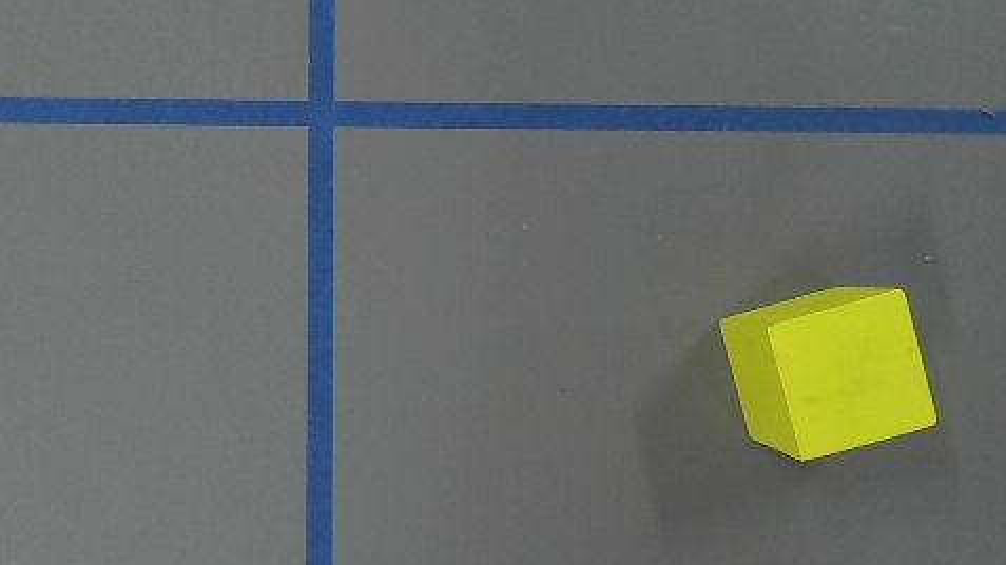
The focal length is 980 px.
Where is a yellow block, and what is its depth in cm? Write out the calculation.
Position in the image: (827, 361)
Endpoints: (738, 395), (917, 348)
Span in pixels = √((917 - 738)² + (395 - 348)²) = 185 px
Real span ≈ 6.6 cm
Depth = focal length × real span / span in pixels = 980 × 6.6 / 185 = 35.0 cm
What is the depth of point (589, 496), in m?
0.384
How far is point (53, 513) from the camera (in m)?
0.375
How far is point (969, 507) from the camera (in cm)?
39.1
